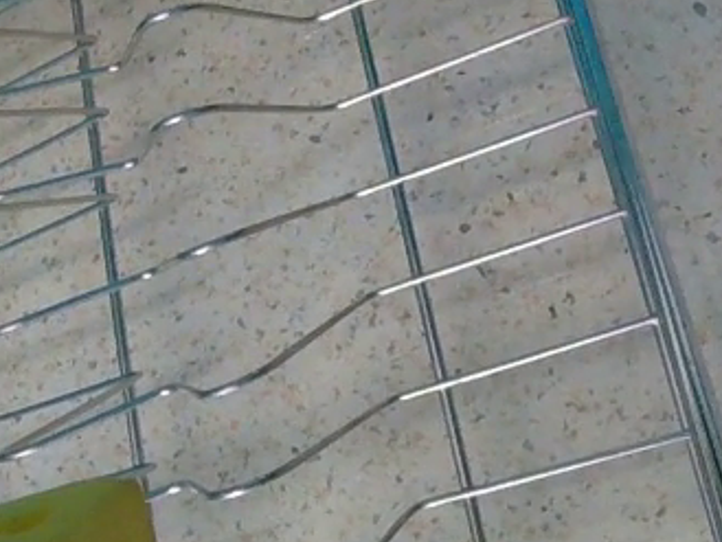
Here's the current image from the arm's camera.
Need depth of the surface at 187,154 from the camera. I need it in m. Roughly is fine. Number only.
0.33
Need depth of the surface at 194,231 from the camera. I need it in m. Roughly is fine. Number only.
0.33
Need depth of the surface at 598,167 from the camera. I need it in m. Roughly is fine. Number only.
0.25
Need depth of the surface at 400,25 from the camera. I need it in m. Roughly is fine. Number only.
0.29
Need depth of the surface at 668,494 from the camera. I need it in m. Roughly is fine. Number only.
0.23
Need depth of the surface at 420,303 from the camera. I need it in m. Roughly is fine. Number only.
0.28
